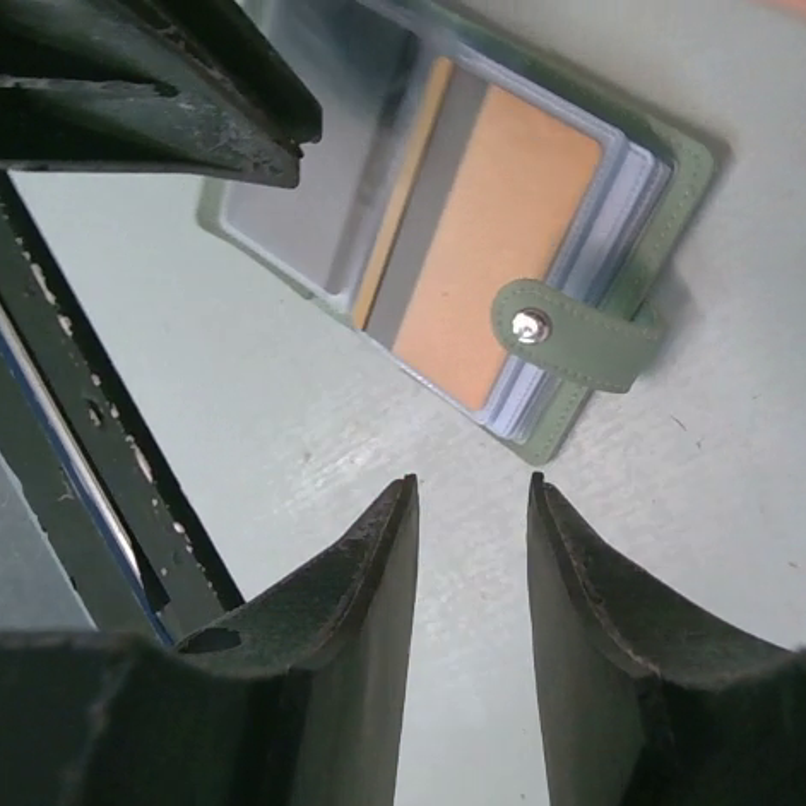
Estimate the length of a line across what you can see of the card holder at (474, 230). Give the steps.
Physical size: about 9.5 cm
Edges: (368, 333), (527, 50)
Apparent size = sqrt((527 - 368)^2 + (333 - 50)^2) = 325 px
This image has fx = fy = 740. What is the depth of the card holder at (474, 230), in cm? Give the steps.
Depth = focal length * physical size / apparent size = 740 * 9.5 / 325 = 21.6 cm
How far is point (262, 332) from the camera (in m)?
0.282
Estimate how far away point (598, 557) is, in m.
0.101
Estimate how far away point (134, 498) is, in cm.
36.2
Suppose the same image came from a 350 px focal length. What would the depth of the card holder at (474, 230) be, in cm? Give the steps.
Depth = focal length * physical size / apparent size = 350 * 9.5 / 325 = 10.2 cm
